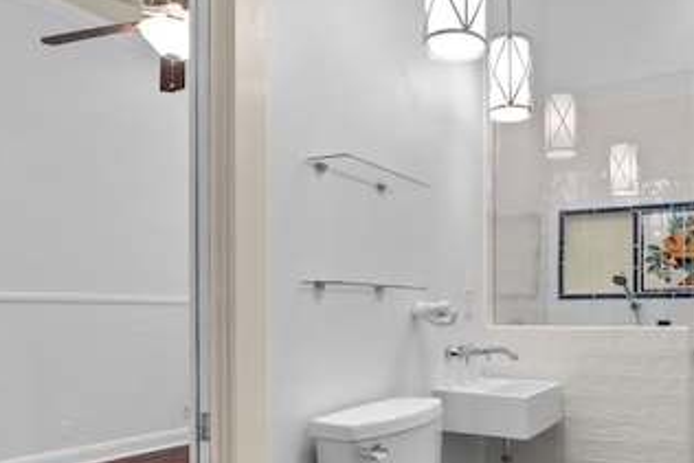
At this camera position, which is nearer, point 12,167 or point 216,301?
point 216,301

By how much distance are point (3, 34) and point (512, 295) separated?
3.25 m

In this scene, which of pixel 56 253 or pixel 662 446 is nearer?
pixel 662 446

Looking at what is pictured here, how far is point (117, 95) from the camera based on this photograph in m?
4.65

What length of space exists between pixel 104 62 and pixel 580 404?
12.1ft

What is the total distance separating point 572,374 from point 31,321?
10.6 ft

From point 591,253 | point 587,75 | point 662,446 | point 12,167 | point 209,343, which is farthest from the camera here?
point 12,167

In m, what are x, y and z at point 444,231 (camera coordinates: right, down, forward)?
(0.36, 0.00, 2.28)

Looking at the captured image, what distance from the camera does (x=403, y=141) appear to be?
208cm

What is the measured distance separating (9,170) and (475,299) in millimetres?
2973

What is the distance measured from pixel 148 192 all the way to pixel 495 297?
2.98 m

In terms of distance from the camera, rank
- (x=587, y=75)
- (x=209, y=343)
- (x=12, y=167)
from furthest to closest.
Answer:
(x=12, y=167)
(x=587, y=75)
(x=209, y=343)

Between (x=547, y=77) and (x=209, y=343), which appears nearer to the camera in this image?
(x=209, y=343)

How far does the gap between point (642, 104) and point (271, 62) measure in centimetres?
163

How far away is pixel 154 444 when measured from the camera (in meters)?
4.65

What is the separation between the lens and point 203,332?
143 centimetres

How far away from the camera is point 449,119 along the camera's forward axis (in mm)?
2349

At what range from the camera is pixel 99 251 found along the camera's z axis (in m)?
4.54

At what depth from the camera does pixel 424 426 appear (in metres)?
1.67

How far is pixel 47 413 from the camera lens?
4.10m

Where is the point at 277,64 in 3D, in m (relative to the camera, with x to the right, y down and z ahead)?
(-0.14, -0.38, 1.61)

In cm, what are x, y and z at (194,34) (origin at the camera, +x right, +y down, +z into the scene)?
(-31, -41, 153)

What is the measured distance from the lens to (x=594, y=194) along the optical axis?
2.56 metres
